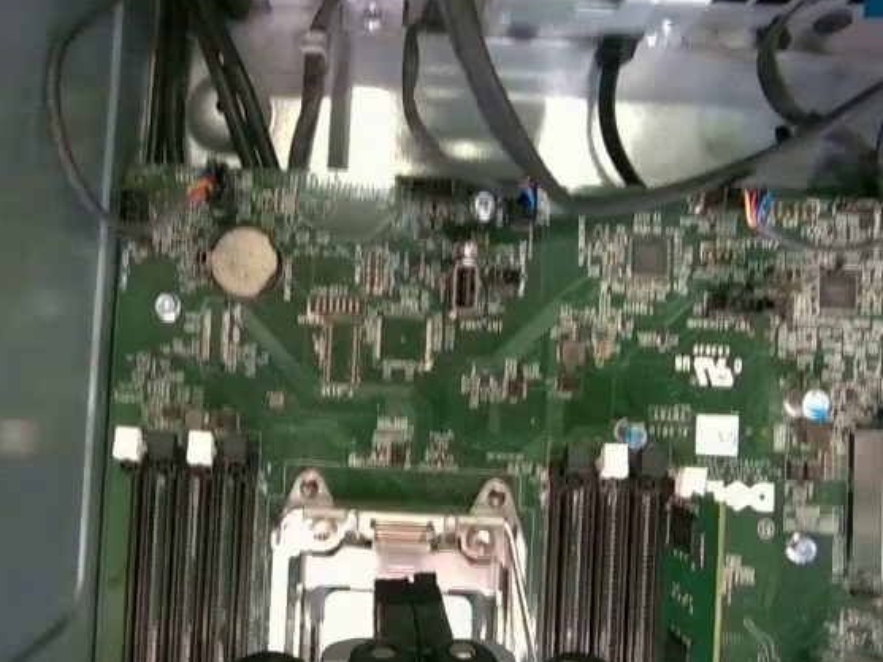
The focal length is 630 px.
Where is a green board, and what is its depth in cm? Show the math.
Position in the image: (672, 323)
Edge pixels: (112, 423), (846, 462)
Apparent size = sqrt((846 - 112)^2 + (462 - 423)^2) = 735 px
True size ≈ 22.3 cm
Distance = focal length * true size / apparent size = 630 * 22.3 / 735 = 19.1 cm
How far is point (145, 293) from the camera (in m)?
0.19
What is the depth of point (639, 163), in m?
0.21
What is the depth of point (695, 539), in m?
0.17
